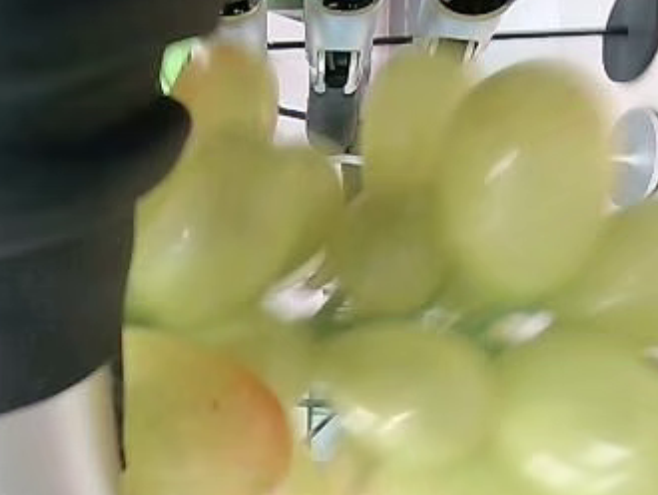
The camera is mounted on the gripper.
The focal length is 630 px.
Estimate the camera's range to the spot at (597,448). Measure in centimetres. It's roughly 9.2 cm from the lens.
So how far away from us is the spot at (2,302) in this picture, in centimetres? I'd say 5.8 cm.
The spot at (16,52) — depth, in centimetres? It's roughly 4.8 cm from the lens.
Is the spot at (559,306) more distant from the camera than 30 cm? no
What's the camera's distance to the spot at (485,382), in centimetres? About 10.1 cm.
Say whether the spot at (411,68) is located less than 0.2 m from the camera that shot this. yes
